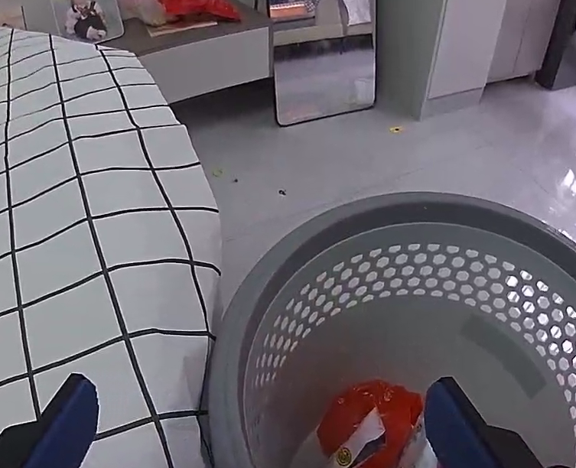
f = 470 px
Input: Can you tell how far the surface at (204, 327) is from the camera, in m? Just the number.
Output: 0.22
Input: The surface at (529, 309) and the surface at (524, 138): which one is nearer to the camera?
Output: surface at (529, 309)
Input: What's the range from the camera to the surface at (344, 222), in m? Just the number.
Output: 0.28
